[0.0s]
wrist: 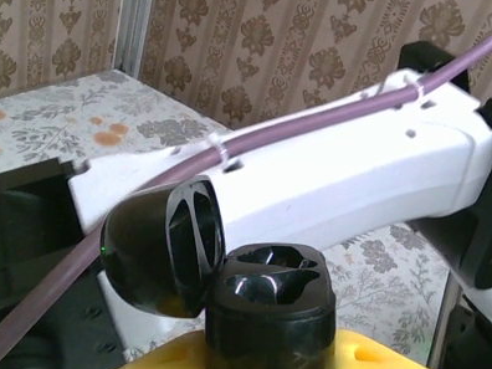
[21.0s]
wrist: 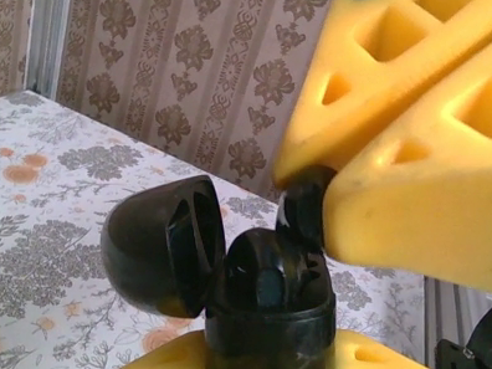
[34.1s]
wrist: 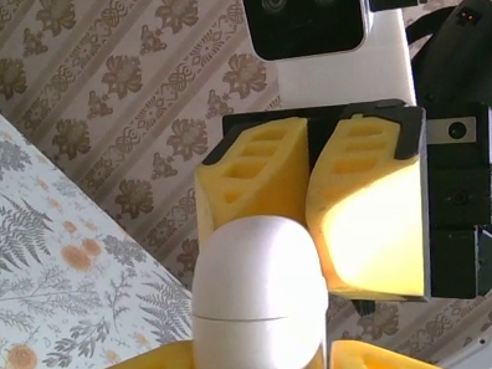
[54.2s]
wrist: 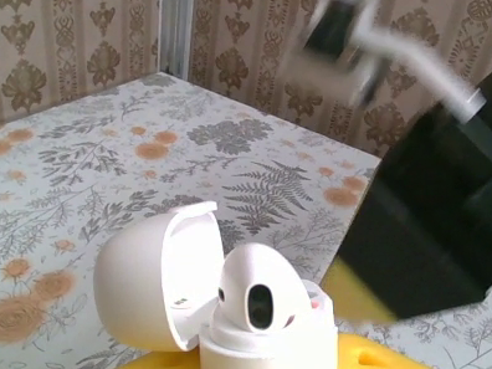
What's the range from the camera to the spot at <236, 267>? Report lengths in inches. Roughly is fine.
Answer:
3
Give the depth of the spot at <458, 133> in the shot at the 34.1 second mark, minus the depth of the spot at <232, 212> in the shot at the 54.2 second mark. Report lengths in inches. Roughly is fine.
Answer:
-14
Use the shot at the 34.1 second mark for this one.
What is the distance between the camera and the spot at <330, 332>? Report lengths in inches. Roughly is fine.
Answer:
31
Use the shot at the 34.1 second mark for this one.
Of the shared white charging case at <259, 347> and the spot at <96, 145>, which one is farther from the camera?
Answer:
spot at <96, 145>
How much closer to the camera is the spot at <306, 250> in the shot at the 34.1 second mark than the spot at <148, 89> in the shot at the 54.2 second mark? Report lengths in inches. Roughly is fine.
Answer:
27
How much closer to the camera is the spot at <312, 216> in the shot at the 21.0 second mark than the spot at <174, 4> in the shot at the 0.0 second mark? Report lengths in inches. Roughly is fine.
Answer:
33
